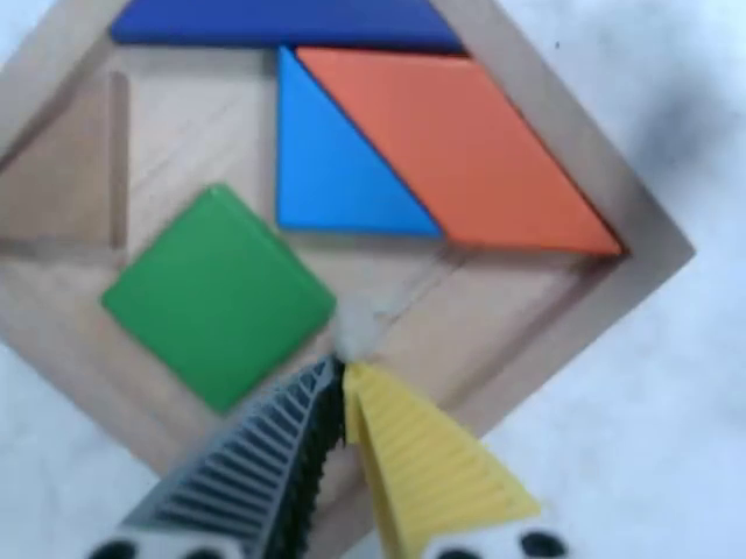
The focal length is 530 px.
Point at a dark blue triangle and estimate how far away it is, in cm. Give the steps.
Pixel: (364, 23)
Opposite edges: (119, 18), (447, 26)
Size in the image = √((447 - 119)² + (26 - 18)²) = 328 px
Physical size ≈ 6.2 cm
Distance = focal length × physical size / size in the image = 530 × 6.2 / 328 = 10.0 cm
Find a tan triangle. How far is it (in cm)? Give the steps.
Pixel: (63, 189)
Opposite edges: (13, 160), (127, 160)
Size in the image = 127 - 13 = 114 px
Physical size ≈ 2.3 cm
Distance = focal length × physical size / size in the image = 530 × 2.3 / 114 = 10.7 cm
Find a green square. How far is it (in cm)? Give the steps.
Pixel: (218, 297)
Opposite edges: (157, 238), (280, 361)
Size in the image = √((280 - 157)² + (361 - 238)²) = 174 px
Physical size ≈ 3.6 cm
Distance = focal length × physical size / size in the image = 530 × 3.6 / 174 = 11.0 cm
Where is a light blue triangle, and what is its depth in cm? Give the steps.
Pixel: (335, 185)
Opposite edges: (276, 213), (364, 139)
Size in the image = √((364 - 276)² + (213 - 139)²) = 115 px
Physical size ≈ 2.3 cm
Distance = focal length × physical size / size in the image = 530 × 2.3 / 115 = 10.6 cm
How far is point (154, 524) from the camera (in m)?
0.078
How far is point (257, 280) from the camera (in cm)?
11.1
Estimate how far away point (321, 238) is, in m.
0.116
